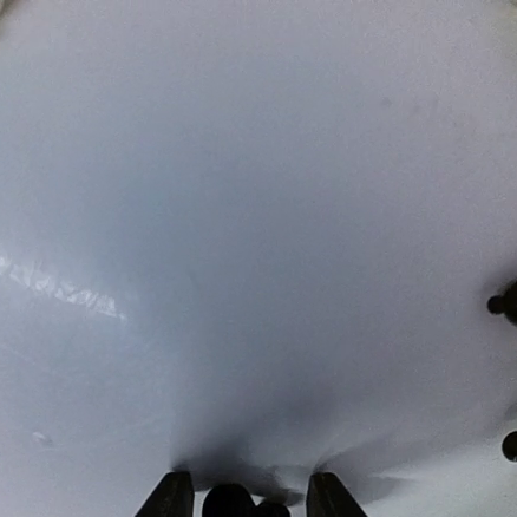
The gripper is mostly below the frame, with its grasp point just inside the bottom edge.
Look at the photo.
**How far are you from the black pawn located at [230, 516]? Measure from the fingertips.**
0.4 inches.

